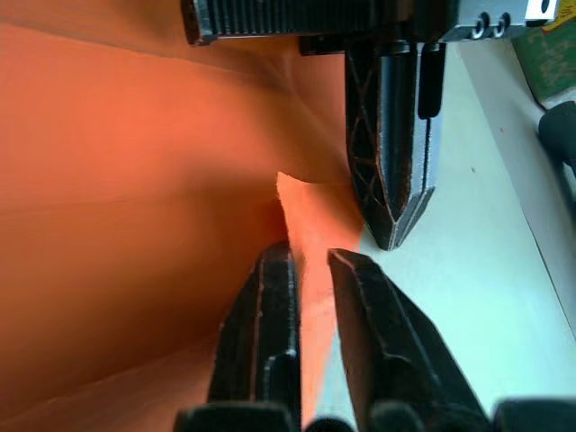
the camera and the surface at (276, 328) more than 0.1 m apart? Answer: no
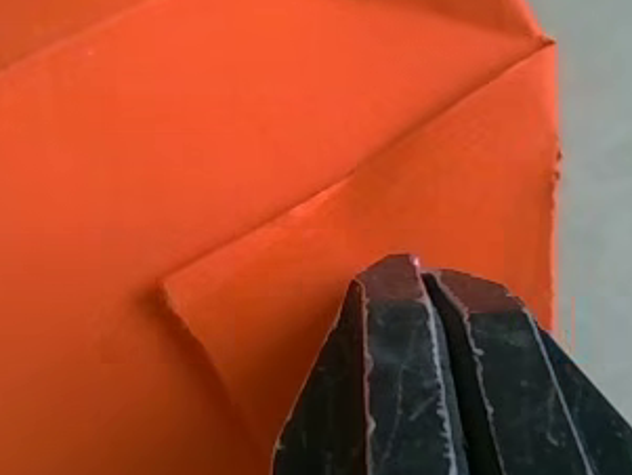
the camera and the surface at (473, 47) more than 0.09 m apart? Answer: yes
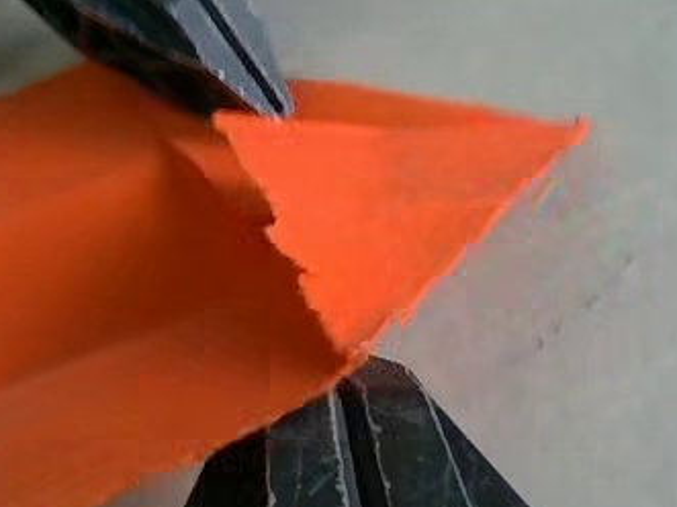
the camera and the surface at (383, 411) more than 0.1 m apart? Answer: no
